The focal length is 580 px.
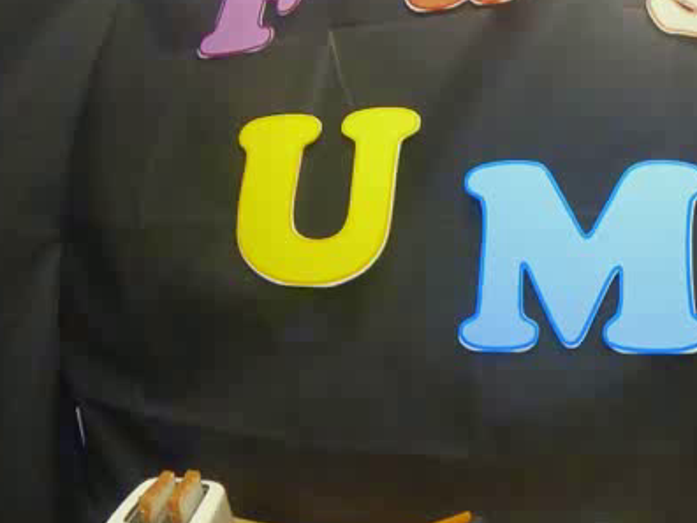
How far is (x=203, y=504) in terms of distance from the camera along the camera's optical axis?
652 millimetres

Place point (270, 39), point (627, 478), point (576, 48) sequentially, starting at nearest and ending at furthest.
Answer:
point (627, 478)
point (576, 48)
point (270, 39)

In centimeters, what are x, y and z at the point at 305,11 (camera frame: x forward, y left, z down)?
(99.9, 13.2, -51.5)

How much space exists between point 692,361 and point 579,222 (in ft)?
0.95

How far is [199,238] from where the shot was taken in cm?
101.6

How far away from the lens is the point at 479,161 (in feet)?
2.77

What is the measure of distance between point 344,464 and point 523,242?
49.5 centimetres

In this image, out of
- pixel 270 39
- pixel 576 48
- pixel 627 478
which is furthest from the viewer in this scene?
pixel 270 39

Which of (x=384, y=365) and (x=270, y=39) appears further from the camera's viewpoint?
(x=270, y=39)

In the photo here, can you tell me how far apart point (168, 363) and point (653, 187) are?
89.8 cm

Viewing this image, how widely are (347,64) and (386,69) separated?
2.96 inches

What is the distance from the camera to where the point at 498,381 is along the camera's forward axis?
808 millimetres

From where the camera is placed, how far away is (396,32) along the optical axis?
0.92 meters

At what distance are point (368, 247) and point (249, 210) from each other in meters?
0.23

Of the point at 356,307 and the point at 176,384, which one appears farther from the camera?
the point at 176,384

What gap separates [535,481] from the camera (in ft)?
2.56

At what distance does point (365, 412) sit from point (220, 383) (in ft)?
0.90

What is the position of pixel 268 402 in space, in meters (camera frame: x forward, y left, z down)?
(0.949, 0.149, 0.256)

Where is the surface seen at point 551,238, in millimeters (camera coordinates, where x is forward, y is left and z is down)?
(791, -290, -39)

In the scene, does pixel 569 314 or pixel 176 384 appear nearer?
pixel 569 314

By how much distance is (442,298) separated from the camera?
33.39 inches

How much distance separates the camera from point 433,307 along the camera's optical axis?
85.2 cm

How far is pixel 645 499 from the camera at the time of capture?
2.354 ft
